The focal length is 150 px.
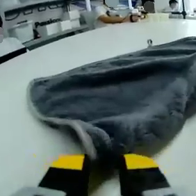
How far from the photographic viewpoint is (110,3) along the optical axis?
1743 mm

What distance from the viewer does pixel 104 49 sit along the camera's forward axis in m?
0.495

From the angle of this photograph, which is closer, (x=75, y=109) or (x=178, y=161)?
(x=178, y=161)

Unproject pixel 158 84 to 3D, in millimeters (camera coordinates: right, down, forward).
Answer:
(96, -21, 218)

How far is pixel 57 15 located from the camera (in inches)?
91.07

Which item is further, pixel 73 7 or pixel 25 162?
pixel 73 7

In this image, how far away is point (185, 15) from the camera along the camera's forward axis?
173.3 cm

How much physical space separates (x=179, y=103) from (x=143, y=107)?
0.154ft

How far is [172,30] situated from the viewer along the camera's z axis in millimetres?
725

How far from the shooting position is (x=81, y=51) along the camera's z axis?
52.8cm

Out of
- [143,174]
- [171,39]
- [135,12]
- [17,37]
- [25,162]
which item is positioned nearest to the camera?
[143,174]

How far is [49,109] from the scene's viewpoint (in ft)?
0.745

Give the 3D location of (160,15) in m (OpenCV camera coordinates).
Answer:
(0.678, -0.914, 1.327)

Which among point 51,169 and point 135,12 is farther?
point 135,12

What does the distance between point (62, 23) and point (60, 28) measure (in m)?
0.086

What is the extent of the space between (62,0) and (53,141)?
2704 mm

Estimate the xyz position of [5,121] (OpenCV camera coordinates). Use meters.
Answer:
(-0.166, 0.044, 0.225)

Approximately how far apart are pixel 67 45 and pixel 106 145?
675mm

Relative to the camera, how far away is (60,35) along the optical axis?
217.8cm

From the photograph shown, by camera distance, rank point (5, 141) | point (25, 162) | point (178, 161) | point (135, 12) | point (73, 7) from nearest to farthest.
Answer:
1. point (178, 161)
2. point (25, 162)
3. point (5, 141)
4. point (135, 12)
5. point (73, 7)

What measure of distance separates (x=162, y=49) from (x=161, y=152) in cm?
30.7

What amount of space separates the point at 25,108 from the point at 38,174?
0.487ft

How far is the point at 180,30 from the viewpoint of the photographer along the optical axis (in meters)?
0.711
